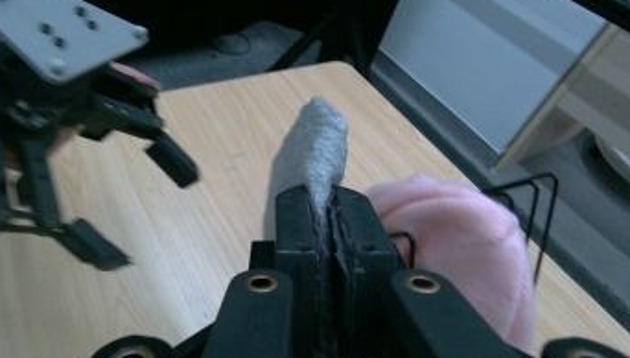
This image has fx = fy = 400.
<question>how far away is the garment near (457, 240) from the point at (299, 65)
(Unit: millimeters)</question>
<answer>Around 1563 mm, point to point.</answer>
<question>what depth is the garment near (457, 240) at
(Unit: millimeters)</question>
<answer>I'd estimate 230 mm.</answer>
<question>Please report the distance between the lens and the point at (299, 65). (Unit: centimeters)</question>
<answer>Maybe 170.0 cm.</answer>
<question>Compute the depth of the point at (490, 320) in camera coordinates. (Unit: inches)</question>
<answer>It's 8.9 in away.</answer>
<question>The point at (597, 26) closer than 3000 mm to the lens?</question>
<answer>Yes.</answer>
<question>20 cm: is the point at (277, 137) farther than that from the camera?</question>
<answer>Yes.</answer>
